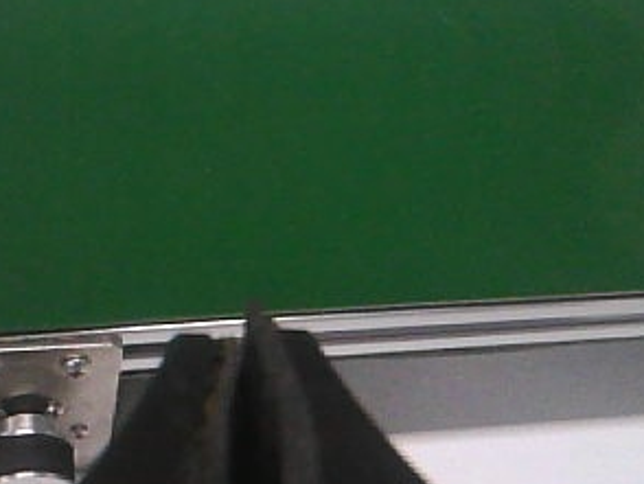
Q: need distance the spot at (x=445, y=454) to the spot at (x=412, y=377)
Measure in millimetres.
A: 28
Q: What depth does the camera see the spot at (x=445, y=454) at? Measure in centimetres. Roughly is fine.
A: 36
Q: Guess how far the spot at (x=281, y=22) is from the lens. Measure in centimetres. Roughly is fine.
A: 38
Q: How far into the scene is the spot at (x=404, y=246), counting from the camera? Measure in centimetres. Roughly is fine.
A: 32
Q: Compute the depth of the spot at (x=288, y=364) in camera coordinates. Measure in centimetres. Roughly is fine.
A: 11
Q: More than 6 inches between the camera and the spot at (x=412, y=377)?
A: Yes
